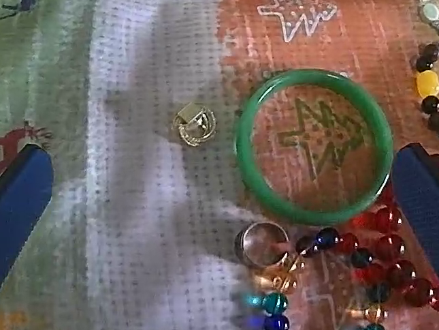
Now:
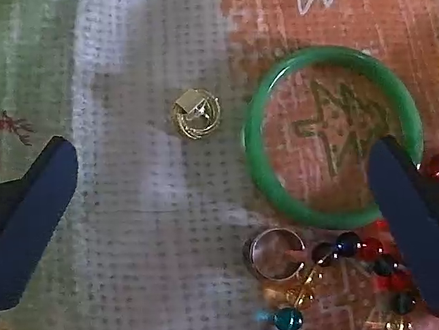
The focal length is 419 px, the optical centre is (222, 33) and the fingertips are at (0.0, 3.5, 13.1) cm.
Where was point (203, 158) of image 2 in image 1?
[200, 162]
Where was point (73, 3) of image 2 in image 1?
[88, 30]
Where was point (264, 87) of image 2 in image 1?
[253, 103]
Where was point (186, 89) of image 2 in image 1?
[186, 104]
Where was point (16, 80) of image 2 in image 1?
[38, 95]
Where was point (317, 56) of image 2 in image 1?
[300, 77]
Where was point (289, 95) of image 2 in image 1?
[275, 110]
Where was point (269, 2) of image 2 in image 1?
[258, 31]
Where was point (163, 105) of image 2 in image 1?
[167, 117]
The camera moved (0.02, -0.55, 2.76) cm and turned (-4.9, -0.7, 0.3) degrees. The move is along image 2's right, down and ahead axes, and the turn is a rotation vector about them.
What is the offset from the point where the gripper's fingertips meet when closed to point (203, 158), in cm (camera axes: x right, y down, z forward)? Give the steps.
Match in image 1: (200, 162)
Lens distortion: small
Without the rotation = (200, 162) rotated by (4.9, 0.7, -0.3) degrees = (206, 124)
Shift in y = 124 - 158 = -34 px
Pixels from centre = 124 - 33 = 91 px
Depth = (focal length × move down - pixels from centre × move ahead) / shift = (419 × (-0.55) - 91 × 2.76) / (-34) = (-230.45 - 251.16) / (-34) = -481.61 / (-34) = 14.2 cm
Right of the camera = (x - centre x) × depth / focal length = (203 - 222) × 14.2 / 419 = -0.6 cm
Down from the camera = (y - centre y) × depth / focal length = (158 - 33) × 14.2 / 419 = 4.2 cm
From the fingertips = (right, down, depth) - fingertips = (-0.6, 4.2, 14.2) - (0.0, 3.5, 13.1) = (-0.6, 0.7, 1.1) cm
Between the fingers? maybe
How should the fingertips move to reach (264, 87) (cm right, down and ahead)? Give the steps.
Match in image 1: (253, 103)
Lens distortion: small
Without the rotation = (253, 103) rotated by (4.9, 0.7, -0.3) degrees = (258, 66)
Shift in y = 66 - 87 = -21 px
Pixels from centre = 66 - 33 = 33 px
Depth = (focal length × move down - pixels from centre × move ahead) / shift = (419 × (-0.55) - 33 × 2.76) / (-21) = (-230.45 - 91.08) / (-21) = -321.53 / (-21) = 15.3 cm
Right of the camera = (x - centre x) × depth / focal length = (264 - 222) × 15.3 / 419 = 1.5 cm
Down from the camera = (y - centre y) × depth / focal length = (87 - 33) × 15.3 / 419 = 2.0 cm
From the fingertips = (right, down, depth) - fingertips = (1.5, 2.0, 15.3) - (0.0, 3.5, 13.1) = (1.5, -1.5, 2.2) cm
Between the fingers? no
